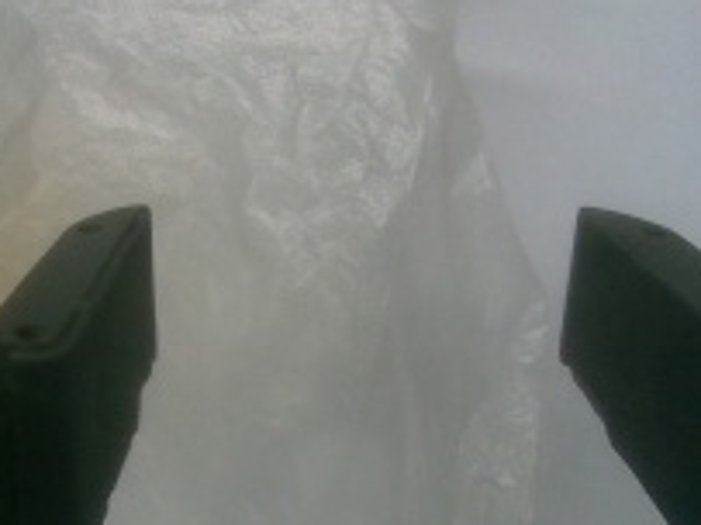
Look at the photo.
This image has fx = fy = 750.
[request] Can you tell how far the surface at (184,447) is from the camera? [m] Digits only.
[reply] 0.174
[request] Compared with the surface at (184,457), is the surface at (74,454) farther from the camera? Reply YES or NO.
[reply] NO
[request] Work out whether the surface at (146,512) or the surface at (46,509) is the more distant one.
[reply] surface at (146,512)
[request] Estimate the true distance between the surface at (184,447) and the surface at (699,392). [m] Digits only.
[reply] 0.124
[request] What distance is the surface at (699,392) from the camera at? [m] Digits only.
[reply] 0.077
[request] Estimate the camera's range to the surface at (509,519). [m] Digits only.
[reply] 0.175
